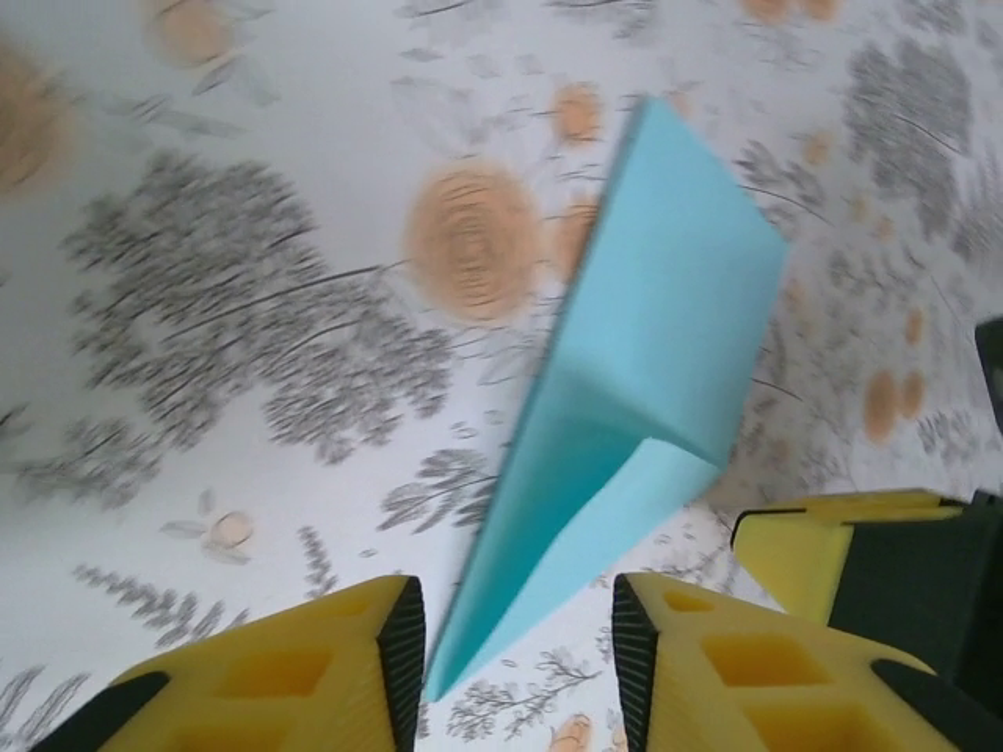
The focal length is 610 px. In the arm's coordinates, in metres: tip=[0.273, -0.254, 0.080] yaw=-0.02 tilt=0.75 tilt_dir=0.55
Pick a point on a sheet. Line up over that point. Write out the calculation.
Sheet: at (659, 347)
Spot straight below the gripper: (345, 505)
Offset right in the picture: about 0.113 m
Offset up in the picture: about 0.035 m
Picture right, in the arm's axes = (cos(yaw), sin(yaw)) = (cos(-0.02), sin(-0.02)) = (1.000, -0.020)
Picture up, in the arm's axes = (-sin(yaw), cos(yaw)) = (0.020, 1.000)
Move = offset right * picture right + offset up * picture up = 0.113 * (1.000, -0.020) + 0.035 * (0.020, 1.000) = (0.114, 0.033) m
Goal = tip + move = (0.273, -0.254) + (0.114, 0.033) = (0.387, -0.221) m
Length of the move = sqrt(0.114^2 + 0.033^2) = 0.119 m
Lined up already (within 0.02 m)? 0.119 >= 0.02, so no
